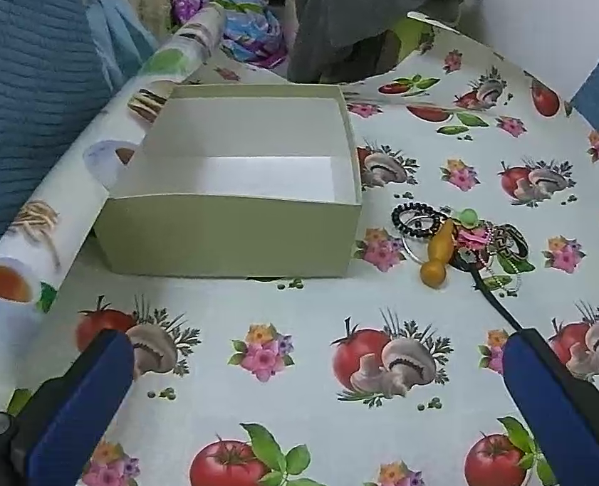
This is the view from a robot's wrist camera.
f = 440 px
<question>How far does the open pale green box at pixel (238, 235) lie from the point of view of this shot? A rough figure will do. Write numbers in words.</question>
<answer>Three hundred eighty-three millimetres</answer>
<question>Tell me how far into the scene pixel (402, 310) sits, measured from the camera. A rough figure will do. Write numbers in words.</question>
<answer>Four hundred twenty-six millimetres</answer>
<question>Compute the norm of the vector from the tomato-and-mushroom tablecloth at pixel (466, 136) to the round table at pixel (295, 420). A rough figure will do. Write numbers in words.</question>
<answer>Four hundred fifty-seven millimetres</answer>
